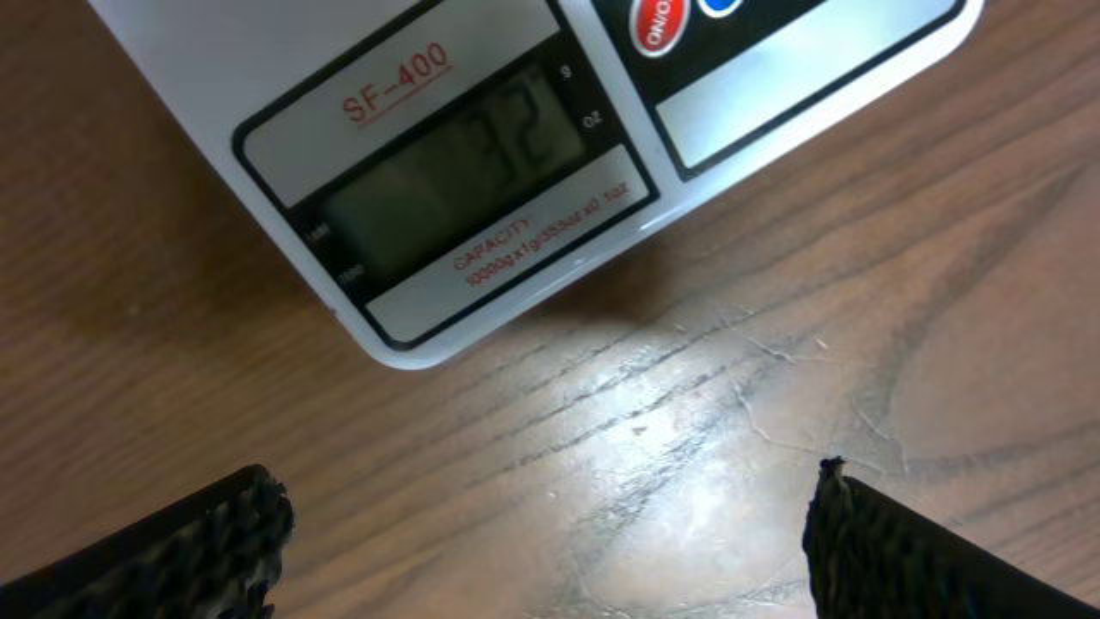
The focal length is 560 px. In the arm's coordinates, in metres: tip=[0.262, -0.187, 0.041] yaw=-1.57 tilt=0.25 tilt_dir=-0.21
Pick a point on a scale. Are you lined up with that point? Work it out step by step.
Scale: pixel (456, 143)
Where the gripper would land: (538, 396)
Offset right in the image ≈ -0.017 m
Offset up in the image ≈ 0.062 m
Image right, in the arm's axes = (cos(yaw), sin(yaw)) = (cos(-1.57), sin(-1.57)) = (0.001, -1.000)
Image up, in the arm's axes = (-sin(yaw), cos(yaw)) = (1.000, 0.001)
Move = offset right × image right + offset up × image up = -0.017 × (0.001, -1.000) + 0.062 × (1.000, 0.001) = (0.062, 0.017) m
New position = tip + move = (0.262, -0.187) + (0.062, 0.017) = (0.324, -0.170) m
Distance to move = √(0.062² + 0.017²) = 0.064 m
Lined up (within 0.02 m)? 0.064 ≥ 0.02, so no
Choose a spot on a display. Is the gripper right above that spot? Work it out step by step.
Display: pixel (433, 195)
Where the gripper would land: (538, 396)
Offset right in the image ≈ -0.022 m
Offset up in the image ≈ 0.052 m
Image right, in the arm's axes = (cos(yaw), sin(yaw)) = (cos(-1.57), sin(-1.57)) = (0.001, -1.000)
Image up, in the arm's axes = (-sin(yaw), cos(yaw)) = (1.000, 0.001)
Move = offset right × image right + offset up × image up = -0.022 × (0.001, -1.000) + 0.052 × (1.000, 0.001) = (0.052, 0.022) m
New position = tip + move = (0.262, -0.187) + (0.052, 0.022) = (0.314, -0.165) m
Distance to move = √(0.052² + 0.022²) = 0.056 m
Lined up (within 0.02 m)? 0.056 ≥ 0.02, so no
